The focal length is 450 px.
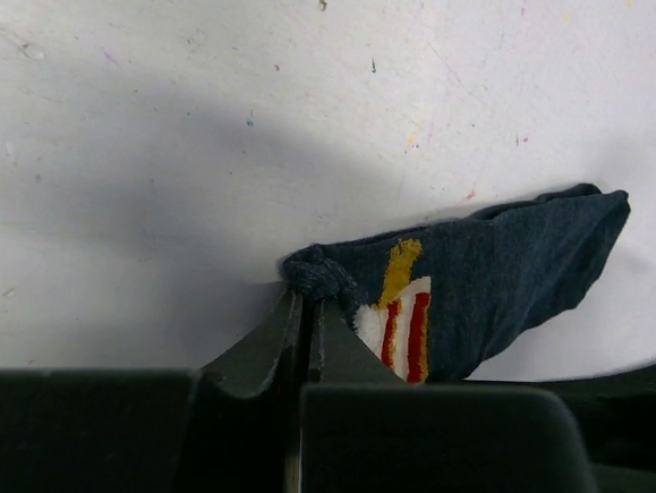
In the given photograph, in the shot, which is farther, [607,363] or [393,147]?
[607,363]

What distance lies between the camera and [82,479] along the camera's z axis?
30 mm

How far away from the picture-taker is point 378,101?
0.488 feet

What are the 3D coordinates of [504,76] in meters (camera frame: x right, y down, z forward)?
(0.073, -0.070, 0.182)

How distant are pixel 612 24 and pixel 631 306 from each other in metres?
0.25

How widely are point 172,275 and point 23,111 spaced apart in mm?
53

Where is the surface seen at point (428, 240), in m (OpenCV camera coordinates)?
(0.039, -0.002, 0.172)

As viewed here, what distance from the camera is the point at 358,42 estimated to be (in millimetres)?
137

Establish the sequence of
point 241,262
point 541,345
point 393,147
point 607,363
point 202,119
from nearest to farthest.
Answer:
point 202,119, point 241,262, point 393,147, point 541,345, point 607,363

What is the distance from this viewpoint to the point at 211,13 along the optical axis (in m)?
0.11

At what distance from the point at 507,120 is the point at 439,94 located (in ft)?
0.15

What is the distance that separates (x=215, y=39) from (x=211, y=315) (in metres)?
0.08

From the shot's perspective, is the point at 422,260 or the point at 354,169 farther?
the point at 422,260

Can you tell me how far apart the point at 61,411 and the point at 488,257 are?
18.7cm

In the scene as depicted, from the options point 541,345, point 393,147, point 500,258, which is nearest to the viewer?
point 393,147

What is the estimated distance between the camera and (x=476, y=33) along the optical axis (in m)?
0.17

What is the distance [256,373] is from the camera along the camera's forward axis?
7.7 cm

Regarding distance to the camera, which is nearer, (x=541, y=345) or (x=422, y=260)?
(x=422, y=260)

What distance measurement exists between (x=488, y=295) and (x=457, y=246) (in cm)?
3.5

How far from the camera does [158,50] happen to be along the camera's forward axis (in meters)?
0.11

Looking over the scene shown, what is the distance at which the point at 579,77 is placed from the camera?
8.43 inches

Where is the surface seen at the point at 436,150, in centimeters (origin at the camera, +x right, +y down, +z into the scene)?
(4.2, -3.8, 17.2)

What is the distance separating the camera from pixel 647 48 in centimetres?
24.5
